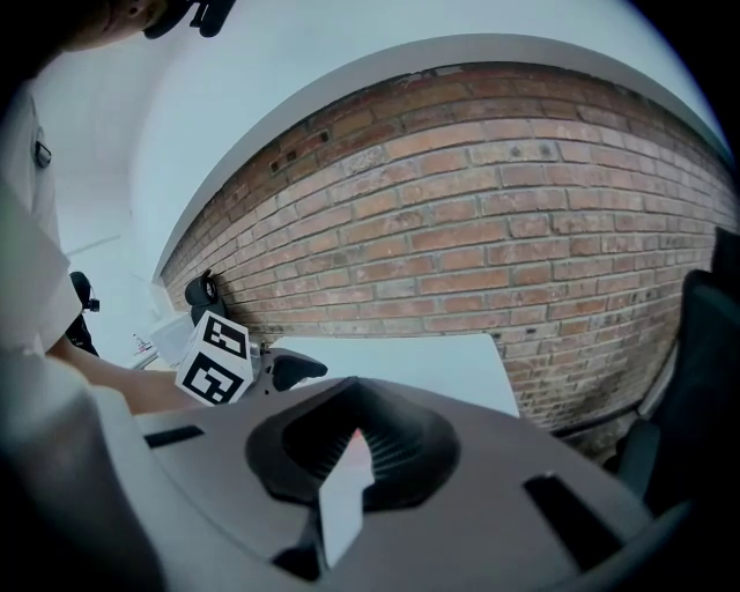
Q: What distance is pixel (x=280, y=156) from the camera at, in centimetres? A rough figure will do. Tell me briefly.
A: From where the picture was taken, pixel (x=280, y=156) is about 41 centimetres away.
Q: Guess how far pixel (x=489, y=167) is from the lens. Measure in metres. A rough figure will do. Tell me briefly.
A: The z-distance from the camera to pixel (x=489, y=167) is 0.28 metres.
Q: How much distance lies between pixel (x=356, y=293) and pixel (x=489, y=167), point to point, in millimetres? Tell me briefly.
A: The distance from pixel (x=356, y=293) to pixel (x=489, y=167) is 463 millimetres.
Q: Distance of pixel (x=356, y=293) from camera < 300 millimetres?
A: No
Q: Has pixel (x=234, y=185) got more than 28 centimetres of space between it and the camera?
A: Yes
